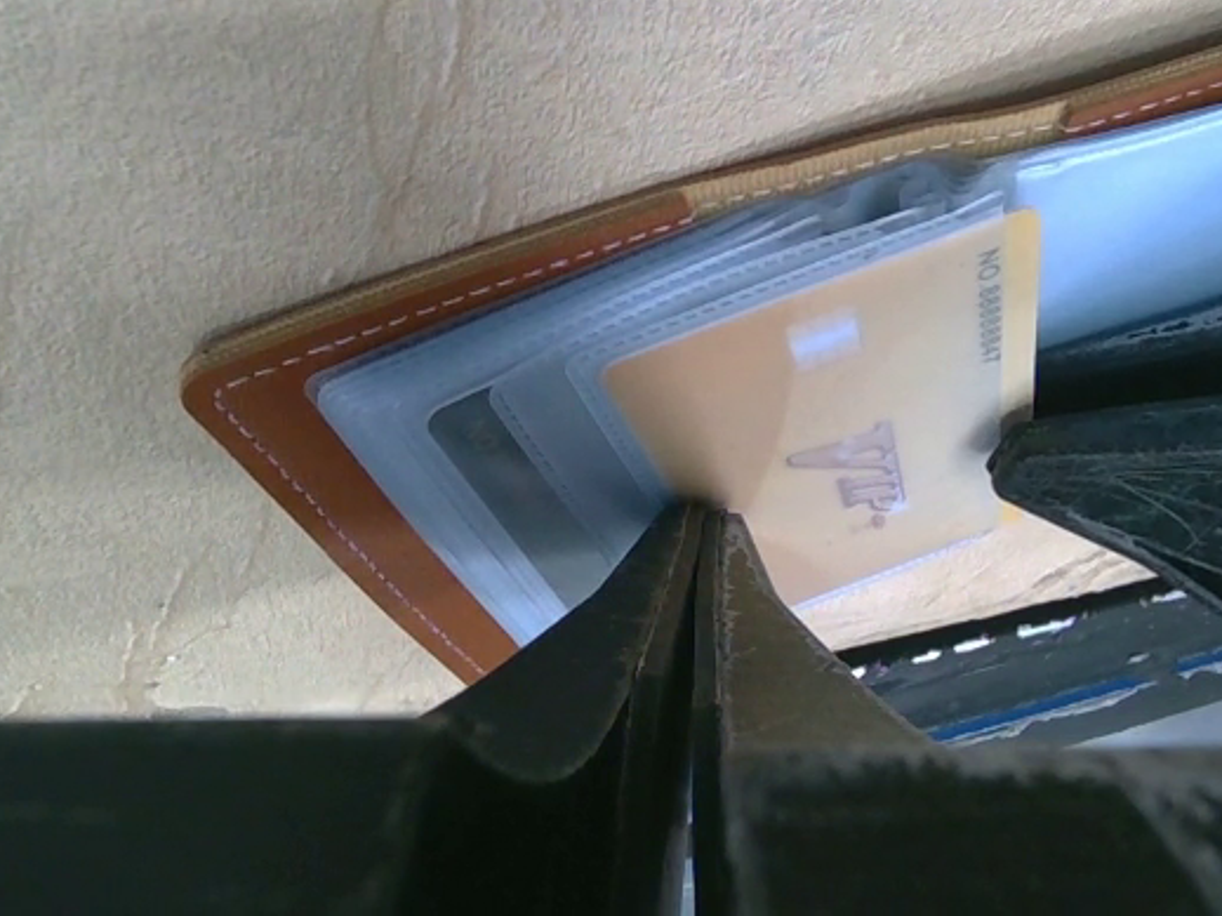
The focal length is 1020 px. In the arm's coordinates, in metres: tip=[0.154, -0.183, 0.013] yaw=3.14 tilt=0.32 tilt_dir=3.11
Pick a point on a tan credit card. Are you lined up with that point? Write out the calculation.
Tan credit card: pixel (818, 410)
Spot straight below the gripper: (680, 465)
Error right in the picture ≈ 0.018 m
Error up in the picture ≈ 0.020 m
Picture right, in the arm's axes = (cos(yaw), sin(yaw)) = (cos(3.14), sin(3.14)) = (-1.000, 0.002)
Picture up, in the arm's axes = (-sin(yaw), cos(yaw)) = (-0.002, -1.000)
Move = error right × picture right + error up × picture up = 0.018 × (-1.000, 0.002) + 0.020 × (-0.002, -1.000) = (-0.018, -0.020) m
Target = tip + move = (0.154, -0.183) + (-0.018, -0.020) = (0.136, -0.203) m
Distance to move = √((-0.018)² + (-0.020)²) = 0.027 m
Lined up (within 0.02 m)? 0.027 ≥ 0.02, so no
